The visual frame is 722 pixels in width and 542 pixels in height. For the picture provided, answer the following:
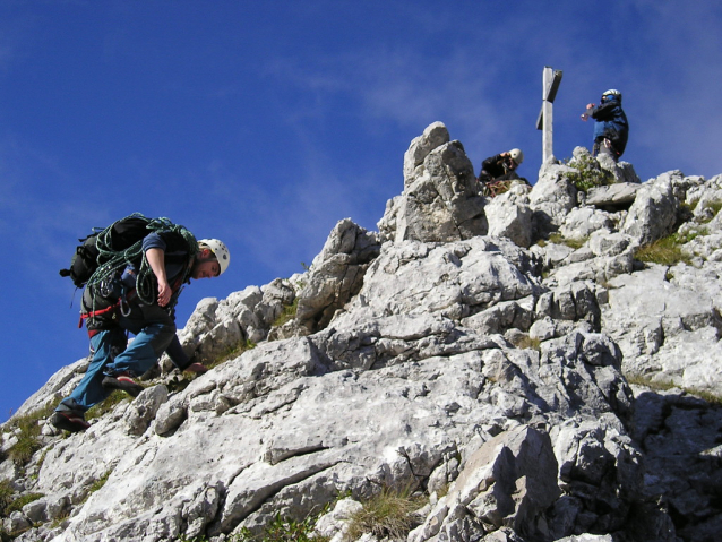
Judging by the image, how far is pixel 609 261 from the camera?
49.1 ft

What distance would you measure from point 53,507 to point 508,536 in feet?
20.5

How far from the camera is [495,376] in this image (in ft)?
28.8

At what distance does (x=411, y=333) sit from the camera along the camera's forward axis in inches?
381

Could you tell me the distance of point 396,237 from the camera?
18594 millimetres

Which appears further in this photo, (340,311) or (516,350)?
(340,311)

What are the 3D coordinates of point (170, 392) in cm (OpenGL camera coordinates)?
(-304, -193, -1166)

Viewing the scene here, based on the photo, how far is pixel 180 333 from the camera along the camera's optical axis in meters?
16.2

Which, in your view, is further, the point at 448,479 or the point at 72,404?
the point at 72,404

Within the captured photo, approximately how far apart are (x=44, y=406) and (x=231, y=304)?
13.9 ft

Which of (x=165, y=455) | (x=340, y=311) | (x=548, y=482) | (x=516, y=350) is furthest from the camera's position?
(x=340, y=311)

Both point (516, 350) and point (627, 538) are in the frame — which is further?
point (516, 350)

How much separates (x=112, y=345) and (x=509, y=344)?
5726 millimetres

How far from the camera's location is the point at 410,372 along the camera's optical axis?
8961 millimetres

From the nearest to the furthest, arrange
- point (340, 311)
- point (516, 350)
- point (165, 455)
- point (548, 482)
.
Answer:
point (548, 482), point (165, 455), point (516, 350), point (340, 311)

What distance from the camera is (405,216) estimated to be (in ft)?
60.2

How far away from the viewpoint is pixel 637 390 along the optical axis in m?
11.6

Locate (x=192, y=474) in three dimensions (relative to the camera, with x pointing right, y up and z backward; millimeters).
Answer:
(-1787, -2167, -7773)

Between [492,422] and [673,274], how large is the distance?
8.77m

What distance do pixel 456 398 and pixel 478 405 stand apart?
254 millimetres

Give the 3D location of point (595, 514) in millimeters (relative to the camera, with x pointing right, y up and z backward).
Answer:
(2151, -2229, -6695)

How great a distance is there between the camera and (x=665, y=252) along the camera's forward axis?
15.8 m

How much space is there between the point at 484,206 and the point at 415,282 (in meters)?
6.50
